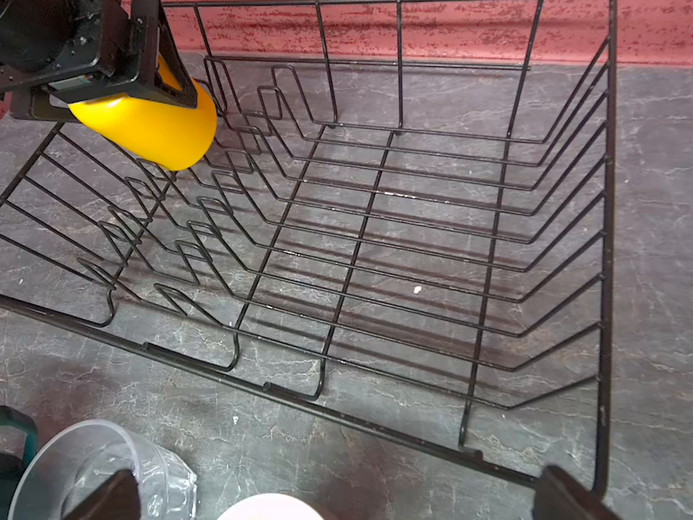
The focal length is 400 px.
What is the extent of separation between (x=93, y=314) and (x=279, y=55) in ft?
1.280

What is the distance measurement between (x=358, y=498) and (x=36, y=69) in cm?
34.0

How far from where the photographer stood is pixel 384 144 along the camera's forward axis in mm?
438

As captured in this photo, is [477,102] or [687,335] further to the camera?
[477,102]

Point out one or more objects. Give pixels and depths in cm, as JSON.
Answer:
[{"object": "yellow mug", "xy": [150, 126], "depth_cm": 32.4}]

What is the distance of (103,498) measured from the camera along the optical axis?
0.244 feet

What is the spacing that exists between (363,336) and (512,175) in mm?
205

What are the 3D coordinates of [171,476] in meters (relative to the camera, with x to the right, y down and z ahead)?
(-0.130, 0.150, 0.293)

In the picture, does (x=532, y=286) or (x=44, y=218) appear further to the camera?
(x=44, y=218)

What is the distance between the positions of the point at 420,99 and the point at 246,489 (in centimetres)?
40.0

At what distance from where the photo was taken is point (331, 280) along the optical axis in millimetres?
371

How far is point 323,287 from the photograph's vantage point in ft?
1.160

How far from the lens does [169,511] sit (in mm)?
292

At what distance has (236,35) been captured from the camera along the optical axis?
57.6 cm

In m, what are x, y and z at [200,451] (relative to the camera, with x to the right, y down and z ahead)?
(-0.118, 0.143, 0.319)

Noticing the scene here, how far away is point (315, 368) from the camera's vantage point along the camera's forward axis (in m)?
0.336

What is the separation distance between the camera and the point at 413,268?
14.35 inches
